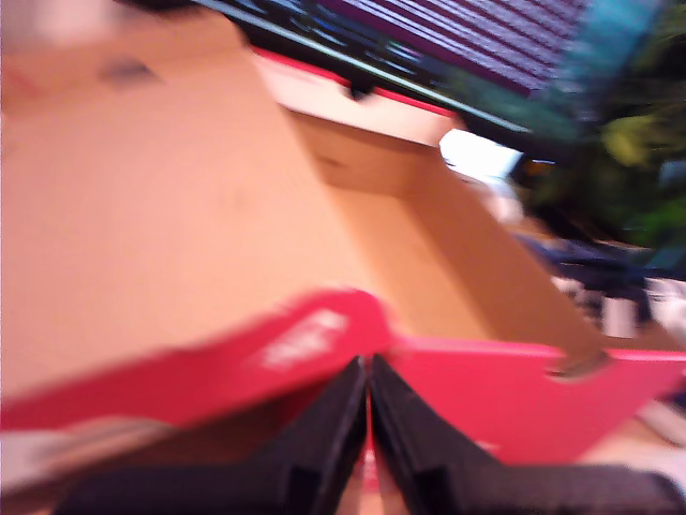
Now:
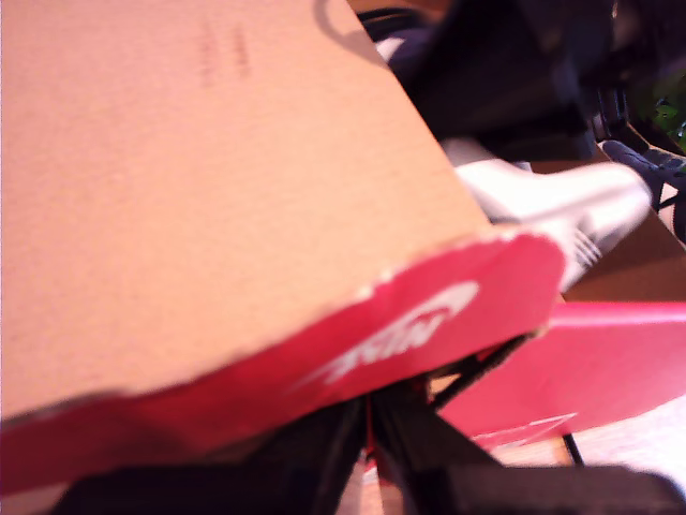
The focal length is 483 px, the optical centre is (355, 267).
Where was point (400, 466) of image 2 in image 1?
on the gripper
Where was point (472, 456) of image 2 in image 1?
on the gripper
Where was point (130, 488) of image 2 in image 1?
on the gripper
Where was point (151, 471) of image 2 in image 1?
on the gripper
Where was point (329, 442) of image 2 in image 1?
on the gripper
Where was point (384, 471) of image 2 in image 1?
on the gripper
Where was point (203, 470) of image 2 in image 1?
on the gripper
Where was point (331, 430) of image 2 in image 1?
on the gripper
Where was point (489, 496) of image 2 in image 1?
on the gripper
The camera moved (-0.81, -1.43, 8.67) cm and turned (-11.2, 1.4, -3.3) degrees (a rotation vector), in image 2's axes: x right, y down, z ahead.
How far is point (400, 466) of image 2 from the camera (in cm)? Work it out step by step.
Match in image 1: it moves with the camera, so can't triangulate
Depth ≈ 8.4 cm
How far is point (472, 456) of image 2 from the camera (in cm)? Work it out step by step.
Match in image 1: it moves with the camera, so can't triangulate
Depth ≈ 8.1 cm
